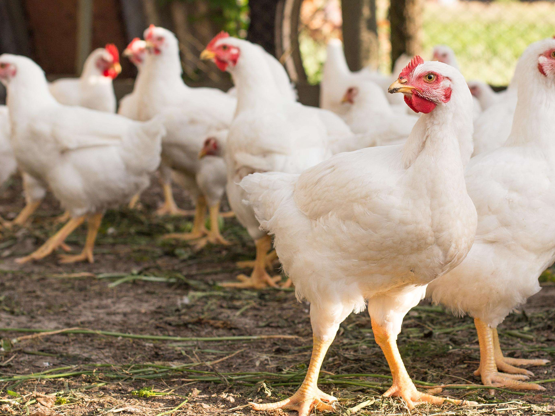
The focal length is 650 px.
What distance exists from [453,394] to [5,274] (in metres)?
3.26

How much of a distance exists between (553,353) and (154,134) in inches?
120

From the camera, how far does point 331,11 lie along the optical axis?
10.9 meters

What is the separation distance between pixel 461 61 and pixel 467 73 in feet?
1.63

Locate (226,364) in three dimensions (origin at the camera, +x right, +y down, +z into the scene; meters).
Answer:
(-0.24, 0.75, 3.13)

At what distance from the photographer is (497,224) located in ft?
8.80

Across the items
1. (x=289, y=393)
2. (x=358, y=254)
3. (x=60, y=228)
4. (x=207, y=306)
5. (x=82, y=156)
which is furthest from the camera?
(x=60, y=228)

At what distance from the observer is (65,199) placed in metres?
4.88

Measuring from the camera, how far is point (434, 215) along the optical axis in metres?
2.15

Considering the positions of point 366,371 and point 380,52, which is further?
point 380,52

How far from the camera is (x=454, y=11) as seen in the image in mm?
11957

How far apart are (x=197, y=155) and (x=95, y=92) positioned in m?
1.86

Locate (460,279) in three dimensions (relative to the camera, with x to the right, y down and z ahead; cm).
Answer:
(78, 31, 274)

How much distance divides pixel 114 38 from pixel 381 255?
805 centimetres

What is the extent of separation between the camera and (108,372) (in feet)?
9.73

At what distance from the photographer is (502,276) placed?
269 cm

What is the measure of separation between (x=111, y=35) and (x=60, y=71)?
141cm

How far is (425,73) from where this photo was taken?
218 centimetres

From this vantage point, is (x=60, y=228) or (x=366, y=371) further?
(x=60, y=228)

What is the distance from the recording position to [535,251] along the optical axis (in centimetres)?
270

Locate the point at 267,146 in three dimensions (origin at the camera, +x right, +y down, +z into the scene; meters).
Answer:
(-0.06, -0.37, 3.96)

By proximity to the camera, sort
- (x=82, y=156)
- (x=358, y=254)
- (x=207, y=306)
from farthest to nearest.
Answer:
(x=82, y=156) → (x=207, y=306) → (x=358, y=254)

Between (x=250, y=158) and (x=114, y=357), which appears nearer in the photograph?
(x=114, y=357)
